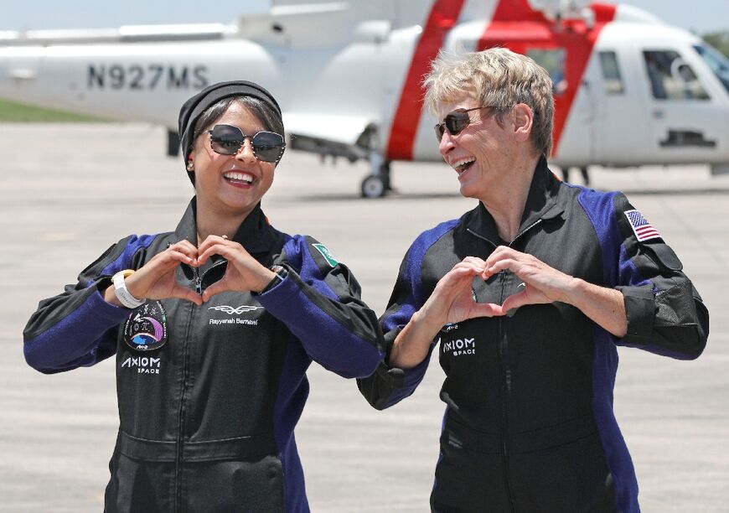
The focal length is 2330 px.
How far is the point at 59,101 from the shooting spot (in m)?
39.1

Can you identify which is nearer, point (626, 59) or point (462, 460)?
point (462, 460)

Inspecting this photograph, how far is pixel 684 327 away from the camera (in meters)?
5.37

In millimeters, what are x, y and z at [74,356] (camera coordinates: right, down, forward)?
(-693, 239, 5549)

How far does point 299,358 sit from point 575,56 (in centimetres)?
3169

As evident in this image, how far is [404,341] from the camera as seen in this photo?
5724 millimetres

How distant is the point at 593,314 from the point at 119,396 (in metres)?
1.17

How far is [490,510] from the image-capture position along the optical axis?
217 inches

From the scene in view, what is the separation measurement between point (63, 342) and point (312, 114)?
33.5m

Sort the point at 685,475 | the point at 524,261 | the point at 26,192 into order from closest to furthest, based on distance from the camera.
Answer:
1. the point at 524,261
2. the point at 685,475
3. the point at 26,192

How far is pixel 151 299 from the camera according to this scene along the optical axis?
17.8ft

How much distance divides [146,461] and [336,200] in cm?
3508

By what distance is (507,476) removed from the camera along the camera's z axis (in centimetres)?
549

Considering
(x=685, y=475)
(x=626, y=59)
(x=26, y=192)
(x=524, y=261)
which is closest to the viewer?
(x=524, y=261)

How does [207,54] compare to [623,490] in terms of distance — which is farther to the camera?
[207,54]

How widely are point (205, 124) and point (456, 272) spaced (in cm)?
76

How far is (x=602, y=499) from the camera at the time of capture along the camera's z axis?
5490 millimetres

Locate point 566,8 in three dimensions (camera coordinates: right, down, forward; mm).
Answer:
(3194, -3909, 36724)

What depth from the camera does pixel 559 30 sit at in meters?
36.8

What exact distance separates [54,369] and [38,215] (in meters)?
30.9

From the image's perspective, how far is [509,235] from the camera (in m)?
5.72

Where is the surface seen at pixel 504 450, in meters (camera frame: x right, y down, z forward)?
(0.33, 0.46, 5.48)
